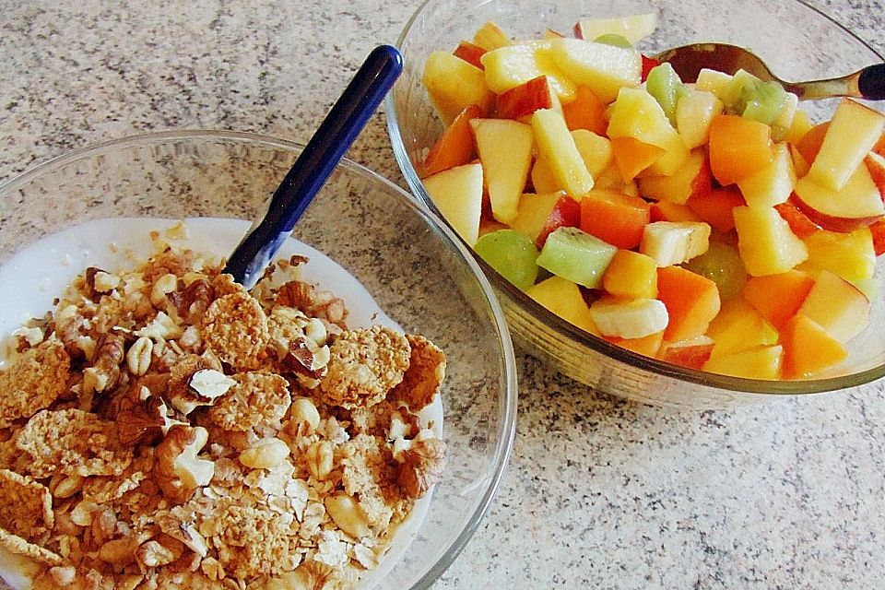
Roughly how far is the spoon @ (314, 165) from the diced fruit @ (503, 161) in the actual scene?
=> 8.2 cm.
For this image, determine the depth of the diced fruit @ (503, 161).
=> 43.4 cm.
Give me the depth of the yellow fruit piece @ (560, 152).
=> 42.6 cm.
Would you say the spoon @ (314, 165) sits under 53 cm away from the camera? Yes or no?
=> Yes.
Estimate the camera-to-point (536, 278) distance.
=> 41.9 cm.
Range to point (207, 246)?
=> 42.7 cm.
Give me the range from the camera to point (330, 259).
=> 42.9 cm.
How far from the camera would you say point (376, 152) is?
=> 48.2 cm.
